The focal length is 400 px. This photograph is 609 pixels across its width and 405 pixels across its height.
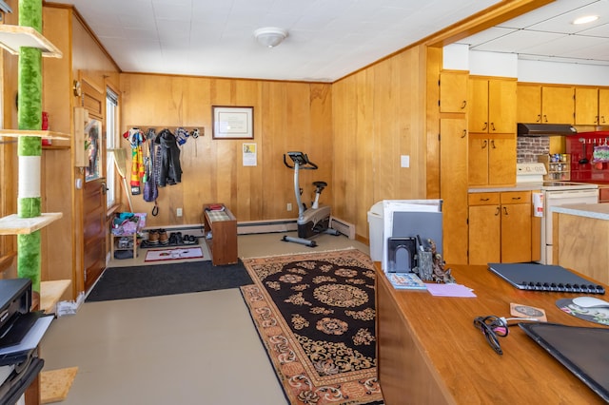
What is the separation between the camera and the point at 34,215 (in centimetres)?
202

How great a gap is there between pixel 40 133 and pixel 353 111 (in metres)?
5.01

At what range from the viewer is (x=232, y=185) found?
6871 mm

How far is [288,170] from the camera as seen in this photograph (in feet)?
23.5

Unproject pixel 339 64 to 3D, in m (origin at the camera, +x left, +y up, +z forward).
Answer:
(-0.49, 1.97, 5.69)

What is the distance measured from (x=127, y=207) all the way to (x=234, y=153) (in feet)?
6.27

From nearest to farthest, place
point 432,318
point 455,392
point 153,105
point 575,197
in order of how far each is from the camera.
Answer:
point 455,392, point 432,318, point 575,197, point 153,105

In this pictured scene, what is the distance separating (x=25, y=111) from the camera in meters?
1.90

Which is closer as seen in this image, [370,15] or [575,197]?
[370,15]

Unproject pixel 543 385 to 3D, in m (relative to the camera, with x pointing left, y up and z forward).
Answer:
(-0.61, -0.47, 1.02)

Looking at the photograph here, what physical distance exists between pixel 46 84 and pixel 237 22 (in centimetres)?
178

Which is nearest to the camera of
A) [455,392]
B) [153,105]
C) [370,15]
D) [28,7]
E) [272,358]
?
[455,392]

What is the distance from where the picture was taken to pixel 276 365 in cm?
258

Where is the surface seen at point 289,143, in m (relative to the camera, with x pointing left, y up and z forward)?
(0.26, 1.06, 7.12)

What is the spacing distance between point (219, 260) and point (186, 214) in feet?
6.61

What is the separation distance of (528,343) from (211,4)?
3.41 m

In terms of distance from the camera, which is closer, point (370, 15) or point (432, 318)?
point (432, 318)

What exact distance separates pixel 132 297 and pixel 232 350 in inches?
62.4

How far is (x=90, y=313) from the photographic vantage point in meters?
3.47

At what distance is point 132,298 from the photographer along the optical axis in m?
3.84

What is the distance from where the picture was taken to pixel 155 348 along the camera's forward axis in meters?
2.84

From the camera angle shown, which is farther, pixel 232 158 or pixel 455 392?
pixel 232 158

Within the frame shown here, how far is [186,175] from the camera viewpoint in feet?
21.7
